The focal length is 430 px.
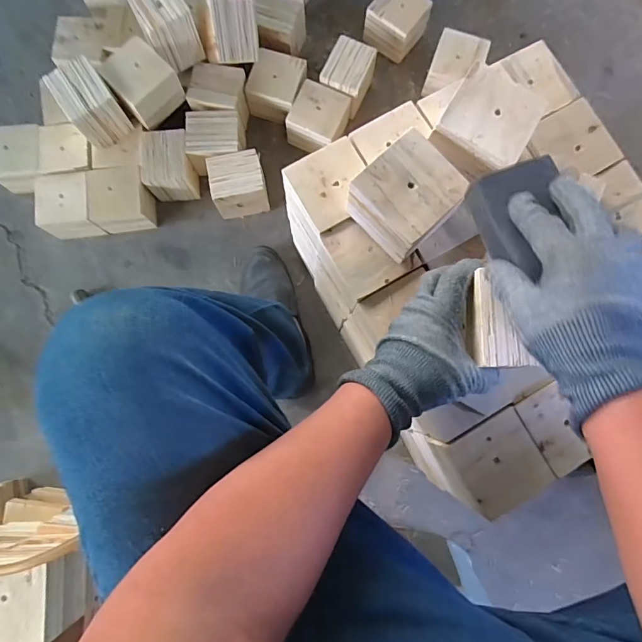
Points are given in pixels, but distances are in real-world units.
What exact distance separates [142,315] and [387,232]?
0.260 meters

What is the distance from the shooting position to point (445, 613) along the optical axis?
1.110 ft

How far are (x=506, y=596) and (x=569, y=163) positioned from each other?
0.693 m

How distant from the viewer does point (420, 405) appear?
37.6 cm

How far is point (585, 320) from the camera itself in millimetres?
297

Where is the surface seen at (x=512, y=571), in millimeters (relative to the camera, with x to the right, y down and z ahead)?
(332, 434, 751)

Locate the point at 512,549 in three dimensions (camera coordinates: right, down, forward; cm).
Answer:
(33.6, 40.2, 76.3)

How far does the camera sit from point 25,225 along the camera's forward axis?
85.9 cm

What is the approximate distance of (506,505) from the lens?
18.47 inches

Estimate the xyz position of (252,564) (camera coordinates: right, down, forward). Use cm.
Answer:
(-3.9, 13.9, 24.8)

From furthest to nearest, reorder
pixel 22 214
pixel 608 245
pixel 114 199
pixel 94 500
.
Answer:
1. pixel 22 214
2. pixel 114 199
3. pixel 608 245
4. pixel 94 500

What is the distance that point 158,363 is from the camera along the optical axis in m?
0.294

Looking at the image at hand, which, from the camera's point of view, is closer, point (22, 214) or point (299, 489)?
point (299, 489)

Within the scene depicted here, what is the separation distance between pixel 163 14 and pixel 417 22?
466 millimetres

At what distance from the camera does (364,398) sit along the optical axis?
0.355 metres

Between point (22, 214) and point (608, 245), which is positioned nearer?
point (608, 245)

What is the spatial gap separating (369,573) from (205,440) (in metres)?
0.170

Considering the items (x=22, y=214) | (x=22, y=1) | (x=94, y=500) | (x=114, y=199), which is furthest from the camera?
(x=22, y=1)

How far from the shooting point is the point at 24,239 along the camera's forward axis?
86.4 cm

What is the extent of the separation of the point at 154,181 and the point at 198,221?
0.364 ft

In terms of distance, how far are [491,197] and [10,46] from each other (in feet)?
3.532

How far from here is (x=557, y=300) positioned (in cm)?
30.7

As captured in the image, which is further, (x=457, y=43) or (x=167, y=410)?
(x=457, y=43)
